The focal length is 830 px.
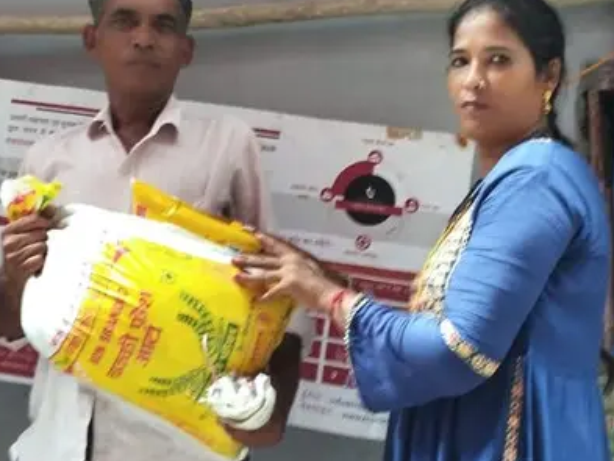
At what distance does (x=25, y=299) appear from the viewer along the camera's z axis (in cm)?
120

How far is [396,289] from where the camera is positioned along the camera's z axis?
69.0 inches

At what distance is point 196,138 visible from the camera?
1499 millimetres

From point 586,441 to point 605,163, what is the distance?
939 millimetres

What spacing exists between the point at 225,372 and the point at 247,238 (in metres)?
0.19

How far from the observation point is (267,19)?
5.95 feet

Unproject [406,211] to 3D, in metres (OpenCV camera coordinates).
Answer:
(0.21, -0.04, 1.75)

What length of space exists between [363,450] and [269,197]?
25.1 inches

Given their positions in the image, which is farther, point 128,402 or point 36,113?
point 36,113

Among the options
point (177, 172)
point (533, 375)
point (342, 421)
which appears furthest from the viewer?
point (342, 421)

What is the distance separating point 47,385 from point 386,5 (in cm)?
102

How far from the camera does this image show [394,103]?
6.04 feet

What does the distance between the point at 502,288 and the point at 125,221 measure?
53cm

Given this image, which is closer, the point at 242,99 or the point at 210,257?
the point at 210,257

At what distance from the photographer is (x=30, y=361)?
1812 mm

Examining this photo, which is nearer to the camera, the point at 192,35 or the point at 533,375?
the point at 533,375

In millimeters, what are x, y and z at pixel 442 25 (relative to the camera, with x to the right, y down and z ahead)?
(303, -456, 1827)

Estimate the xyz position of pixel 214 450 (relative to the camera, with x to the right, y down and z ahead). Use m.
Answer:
(-0.13, 0.32, 1.22)

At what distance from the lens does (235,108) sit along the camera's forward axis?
178 cm

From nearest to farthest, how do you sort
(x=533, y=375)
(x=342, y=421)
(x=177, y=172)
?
(x=533, y=375) < (x=177, y=172) < (x=342, y=421)

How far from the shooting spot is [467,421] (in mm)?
1044

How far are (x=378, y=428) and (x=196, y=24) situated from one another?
37.6 inches

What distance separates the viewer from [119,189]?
146 centimetres
